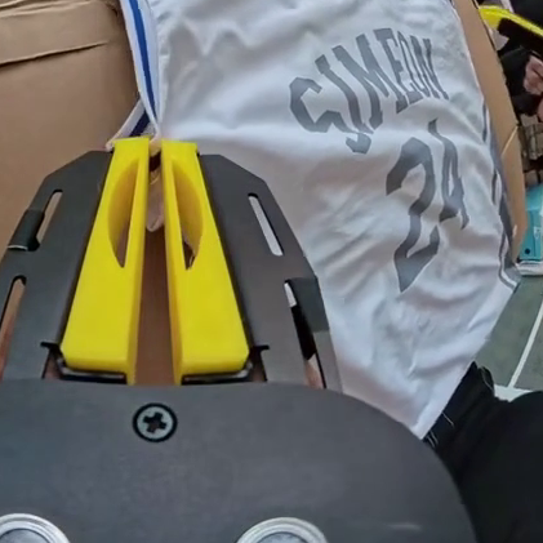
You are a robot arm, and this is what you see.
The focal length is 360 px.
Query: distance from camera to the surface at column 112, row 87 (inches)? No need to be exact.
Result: The surface at column 112, row 87 sits about 7 in away.
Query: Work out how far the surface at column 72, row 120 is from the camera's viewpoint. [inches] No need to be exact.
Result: It's about 6 in away.
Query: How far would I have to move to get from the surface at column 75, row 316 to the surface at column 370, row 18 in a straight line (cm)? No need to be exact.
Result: Approximately 39 cm.
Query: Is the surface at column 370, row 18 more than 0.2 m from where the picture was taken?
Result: yep
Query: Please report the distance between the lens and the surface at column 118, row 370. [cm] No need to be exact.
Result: Roughly 7 cm from the viewpoint.
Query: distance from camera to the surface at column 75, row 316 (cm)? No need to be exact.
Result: Looks like 7 cm.
